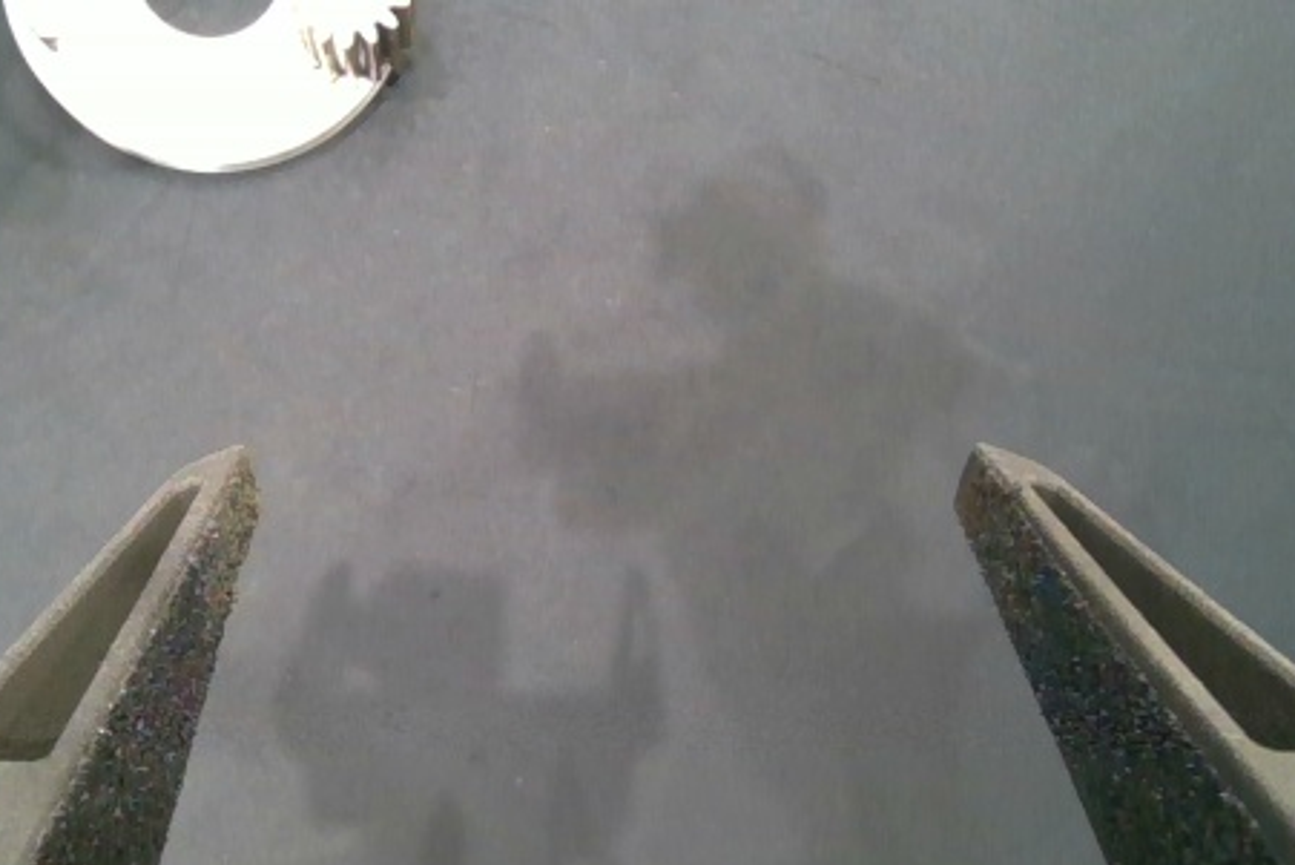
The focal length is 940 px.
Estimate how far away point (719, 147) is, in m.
0.336
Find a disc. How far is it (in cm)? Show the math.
Location: (179, 84)
Edges: (44, 87), (383, 87)
Apparent span = 383 − 44 = 339 px
True span ≈ 11.3 cm
Depth = focal length × true span ÷ apparent span = 940 × 11.3 ÷ 339 = 31.3 cm
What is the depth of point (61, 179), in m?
0.318
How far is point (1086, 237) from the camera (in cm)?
34.5
